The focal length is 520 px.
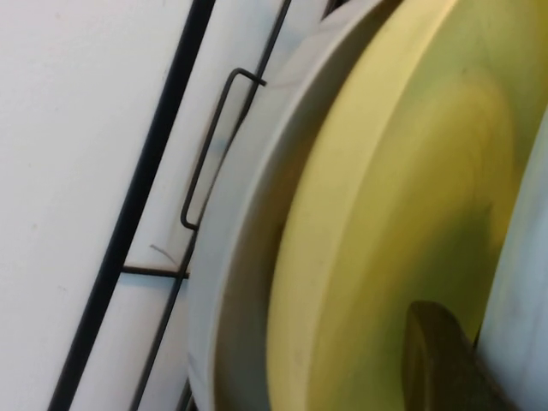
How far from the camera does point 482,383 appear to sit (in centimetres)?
8.1

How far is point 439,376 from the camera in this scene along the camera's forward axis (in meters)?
0.083

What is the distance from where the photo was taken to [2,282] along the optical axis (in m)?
0.228

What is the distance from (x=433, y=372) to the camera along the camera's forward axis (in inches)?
3.31

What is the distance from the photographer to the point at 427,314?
4.21 inches

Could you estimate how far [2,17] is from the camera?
0.634ft

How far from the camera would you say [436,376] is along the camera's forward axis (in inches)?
3.26

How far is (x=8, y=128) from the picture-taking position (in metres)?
0.209

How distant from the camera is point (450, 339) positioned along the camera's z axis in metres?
0.095
